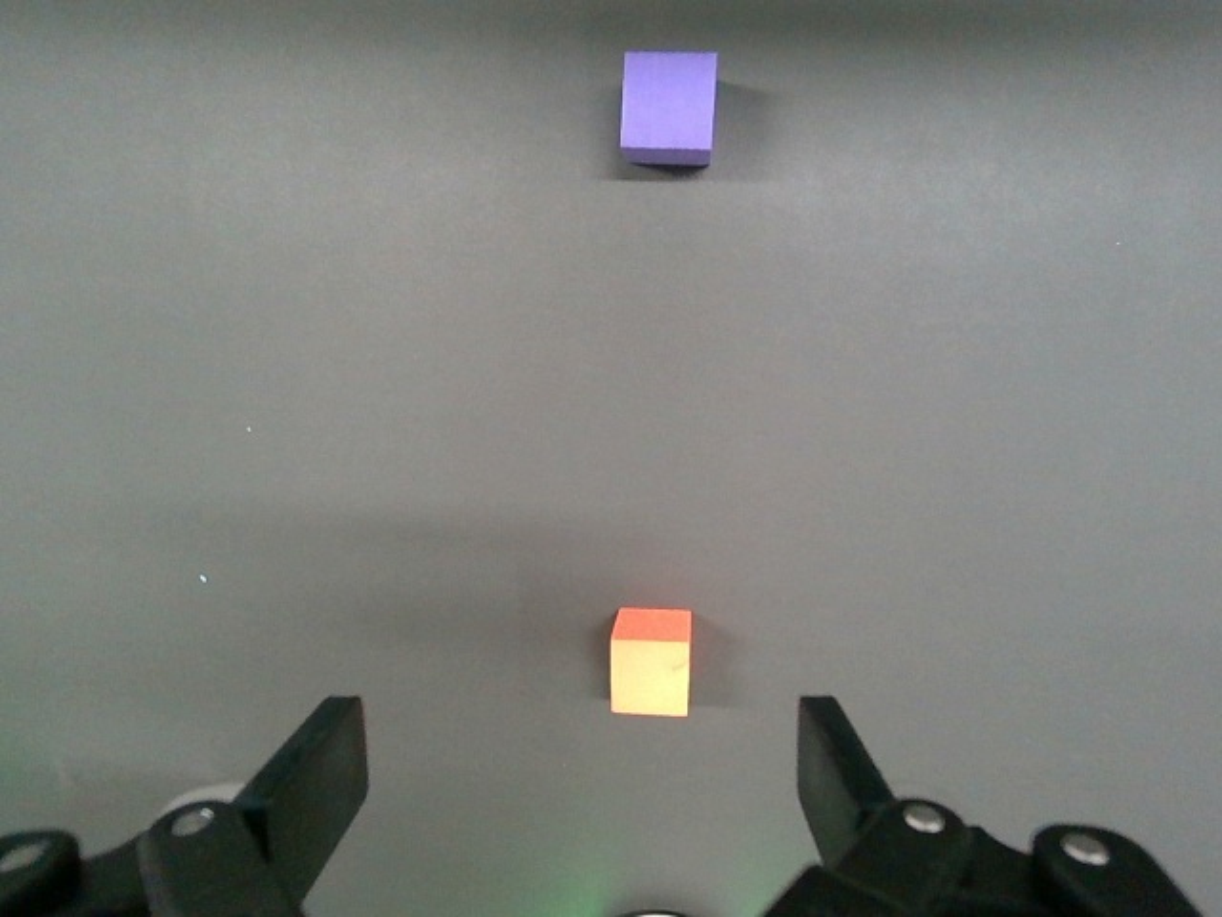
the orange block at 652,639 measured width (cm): 5.9
